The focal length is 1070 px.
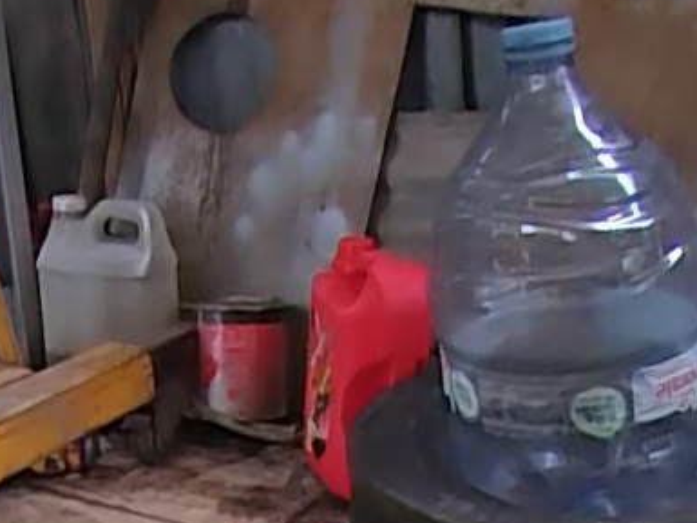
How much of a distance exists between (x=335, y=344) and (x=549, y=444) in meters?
0.41

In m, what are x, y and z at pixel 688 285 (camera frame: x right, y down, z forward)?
(0.265, 0.019, 0.841)

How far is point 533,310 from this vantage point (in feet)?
2.99

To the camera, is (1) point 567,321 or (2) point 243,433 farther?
(2) point 243,433

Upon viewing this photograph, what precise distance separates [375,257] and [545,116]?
15.73 inches

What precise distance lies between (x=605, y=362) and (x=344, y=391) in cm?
46.5

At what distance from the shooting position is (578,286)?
33.12 inches

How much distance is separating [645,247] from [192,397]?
765 mm

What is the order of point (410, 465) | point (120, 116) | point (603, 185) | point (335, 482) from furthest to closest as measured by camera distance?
point (120, 116) > point (335, 482) > point (410, 465) > point (603, 185)

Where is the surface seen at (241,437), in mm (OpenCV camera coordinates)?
(-143, 235, 1424)

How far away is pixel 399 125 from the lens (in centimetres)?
123.9

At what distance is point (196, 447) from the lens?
139.9 centimetres

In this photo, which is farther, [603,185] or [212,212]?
[212,212]

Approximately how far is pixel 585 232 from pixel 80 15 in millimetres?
1119

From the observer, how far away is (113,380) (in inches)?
48.52

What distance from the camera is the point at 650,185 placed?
0.82 metres

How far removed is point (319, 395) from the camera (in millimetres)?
1281

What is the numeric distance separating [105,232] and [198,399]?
10.11 inches

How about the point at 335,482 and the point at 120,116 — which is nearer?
the point at 335,482

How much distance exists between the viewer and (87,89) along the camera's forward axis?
5.622 ft

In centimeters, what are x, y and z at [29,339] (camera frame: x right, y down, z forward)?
(-45.9, 11.2, 152.5)

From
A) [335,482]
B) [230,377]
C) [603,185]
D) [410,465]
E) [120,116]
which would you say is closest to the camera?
[603,185]

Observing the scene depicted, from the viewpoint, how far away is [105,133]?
1.72 metres
